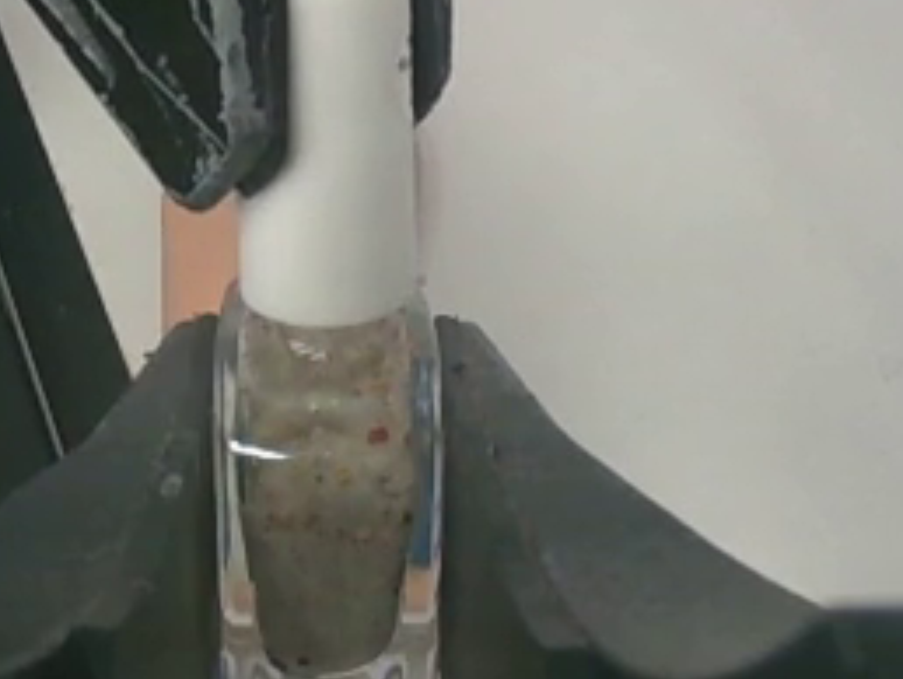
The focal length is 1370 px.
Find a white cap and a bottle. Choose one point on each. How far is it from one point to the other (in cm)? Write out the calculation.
White cap: pixel (330, 246), depth ≈ 11.4 cm
Bottle: pixel (330, 428), depth ≈ 11.6 cm
Offset in the image plane ≈ 1.6 cm
Depth offset = 11.6 - 11.4 = 0.2 cm
Distance = sqrt(offset in the image plane^2 + depth offset^2) = sqrt(1.6^2 + 0.2^2) = 1.6 cm
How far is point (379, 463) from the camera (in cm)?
11.7
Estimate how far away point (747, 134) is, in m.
0.49
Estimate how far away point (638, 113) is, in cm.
50.4
